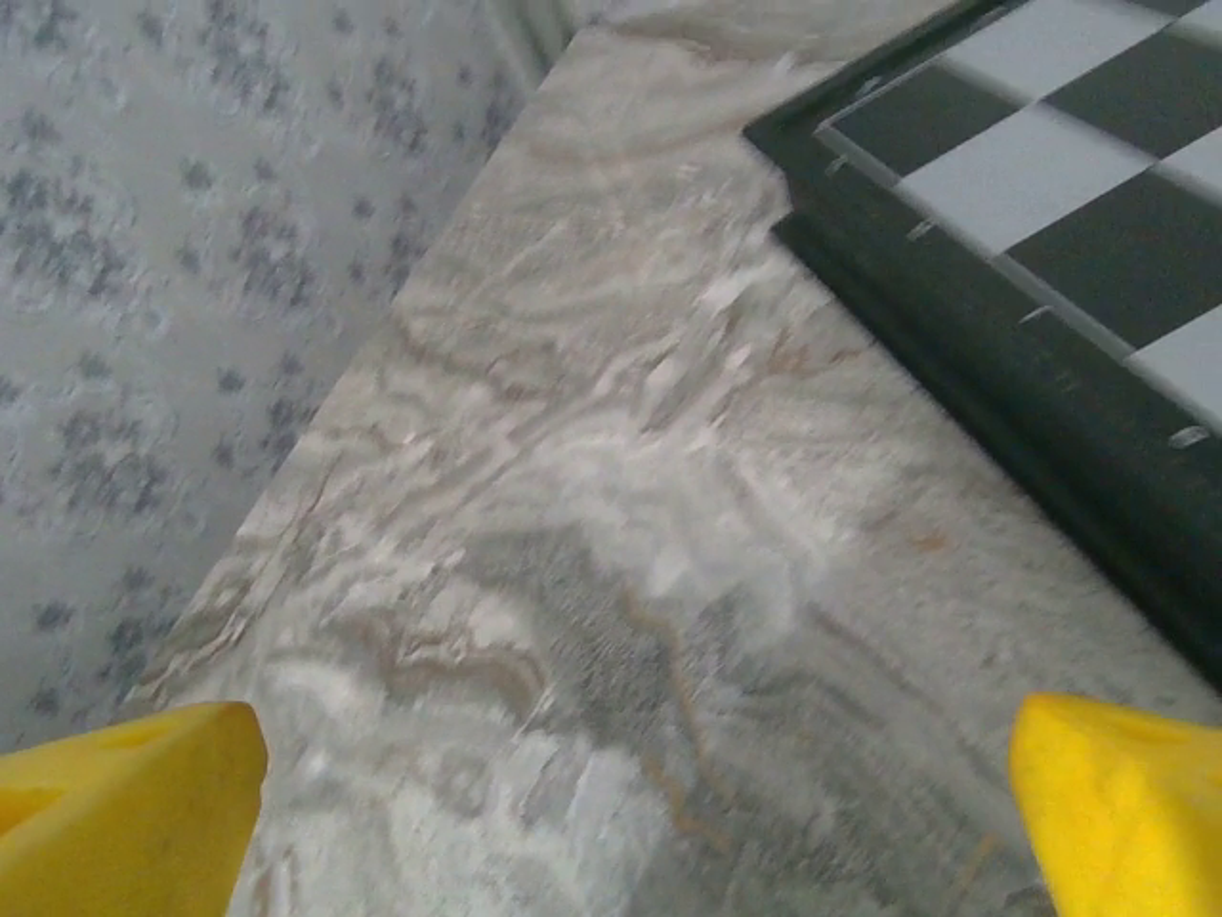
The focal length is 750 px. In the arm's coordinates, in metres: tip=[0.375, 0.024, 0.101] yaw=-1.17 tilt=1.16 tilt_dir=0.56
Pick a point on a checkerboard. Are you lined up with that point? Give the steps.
Checkerboard: pixel (1058, 138)
Where the gripper would land if it went straight down: (770, 873)
Gap right in the picture: about 0.100 m
Gap up in the picture: about 0.146 m
Picture right, in the arm's axes = (cos(yaw), sin(yaw)) = (cos(-1.17), sin(-1.17)) = (0.390, -0.921)
Picture up, in the arm's axes = (-sin(yaw), cos(yaw)) = (0.921, 0.390)
Move = gap right * picture right + gap up * picture up = 0.100 * (0.390, -0.921) + 0.146 * (0.921, 0.390) = (0.173, -0.035) m
Target = tip + move = (0.375, 0.024) + (0.173, -0.035) = (0.548, -0.011) m
Length of the move = sqrt(0.173^2 + (-0.035)^2) = 0.177 m
Lined up (within 0.02 m)? 0.177 >= 0.02, so no
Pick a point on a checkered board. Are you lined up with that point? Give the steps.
Checkered board: pixel (1003, 176)
Where the gripper would land if it went straight down: (770, 873)
Gap right in the picture: about 0.086 m
Gap up in the picture: about 0.138 m
Picture right, in the arm's axes = (cos(yaw), sin(yaw)) = (cos(-1.17), sin(-1.17)) = (0.390, -0.921)
Picture up, in the arm's axes = (-sin(yaw), cos(yaw)) = (0.921, 0.390)
Move = gap right * picture right + gap up * picture up = 0.086 * (0.390, -0.921) + 0.138 * (0.921, 0.390) = (0.161, -0.025) m
Target = tip + move = (0.375, 0.024) + (0.161, -0.025) = (0.536, -0.001) m
Length of the move = sqrt(0.161^2 + (-0.025)^2) = 0.163 m
Lined up (within 0.02 m)? 0.163 >= 0.02, so no
